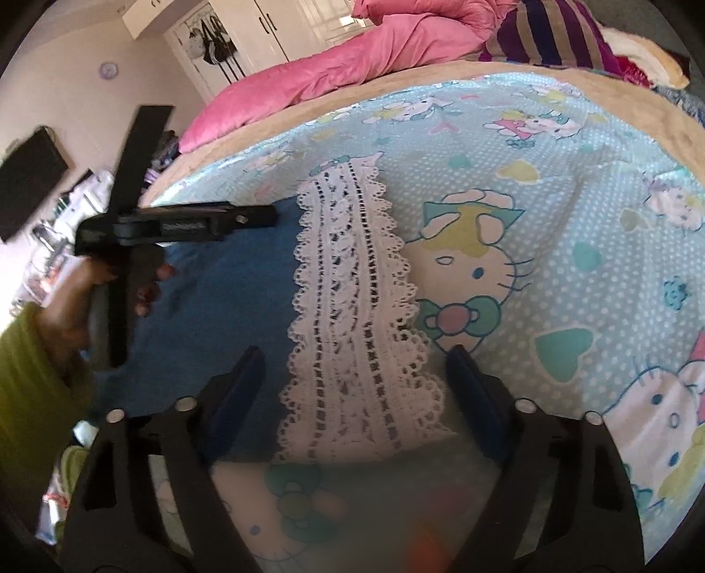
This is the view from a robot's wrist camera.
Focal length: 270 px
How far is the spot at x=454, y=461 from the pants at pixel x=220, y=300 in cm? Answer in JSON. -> {"estimate_cm": 17.5}
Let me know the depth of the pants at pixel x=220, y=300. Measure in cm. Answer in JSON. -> {"estimate_cm": 18.1}
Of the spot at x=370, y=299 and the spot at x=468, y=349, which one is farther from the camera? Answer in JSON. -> {"estimate": "spot at x=370, y=299"}
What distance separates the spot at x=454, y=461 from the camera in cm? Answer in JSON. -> {"estimate_cm": 7.9}
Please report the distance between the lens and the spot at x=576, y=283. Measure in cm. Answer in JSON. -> {"estimate_cm": 9.8}
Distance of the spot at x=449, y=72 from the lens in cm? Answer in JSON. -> {"estimate_cm": 45.1}
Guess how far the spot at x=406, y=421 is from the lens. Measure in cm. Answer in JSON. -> {"estimate_cm": 8.3}
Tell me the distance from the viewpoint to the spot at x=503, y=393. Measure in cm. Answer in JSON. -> {"estimate_cm": 7.3}
